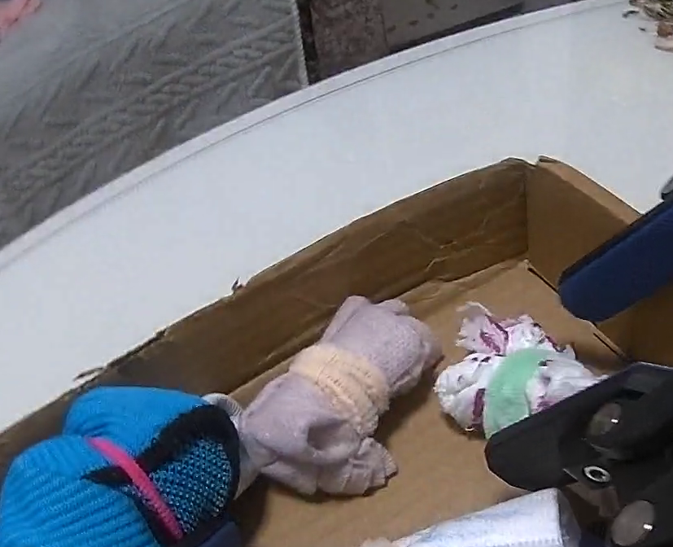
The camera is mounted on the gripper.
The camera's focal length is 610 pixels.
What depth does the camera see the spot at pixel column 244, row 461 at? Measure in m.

0.146 meters.

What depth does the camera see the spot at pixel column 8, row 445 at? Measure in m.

0.151 meters.

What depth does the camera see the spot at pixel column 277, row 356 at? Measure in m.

0.181 meters.

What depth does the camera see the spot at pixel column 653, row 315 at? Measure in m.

0.156 meters.

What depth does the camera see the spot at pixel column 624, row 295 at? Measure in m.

0.140 meters.

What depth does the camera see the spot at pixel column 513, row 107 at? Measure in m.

0.297 meters.

